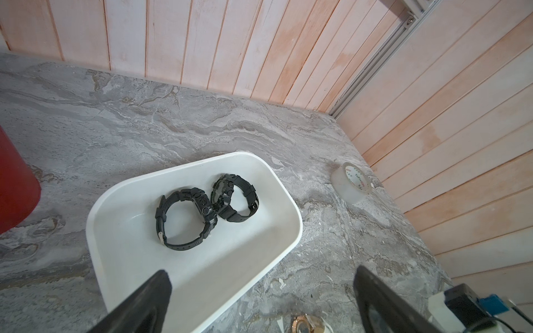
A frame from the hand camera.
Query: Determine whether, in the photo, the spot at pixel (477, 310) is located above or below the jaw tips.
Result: Below.
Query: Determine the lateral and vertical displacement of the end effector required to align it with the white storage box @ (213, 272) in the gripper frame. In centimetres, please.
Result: Left 6.4 centimetres; down 13.7 centimetres.
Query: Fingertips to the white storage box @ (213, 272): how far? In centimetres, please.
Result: About 18.3 centimetres.
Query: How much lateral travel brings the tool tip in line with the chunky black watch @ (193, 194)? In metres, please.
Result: Left 0.092 metres.
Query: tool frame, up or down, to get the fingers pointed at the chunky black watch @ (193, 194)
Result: Down.
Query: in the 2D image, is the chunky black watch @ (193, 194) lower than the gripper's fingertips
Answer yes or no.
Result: No.
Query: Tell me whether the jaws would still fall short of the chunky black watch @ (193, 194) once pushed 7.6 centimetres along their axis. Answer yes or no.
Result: Yes.
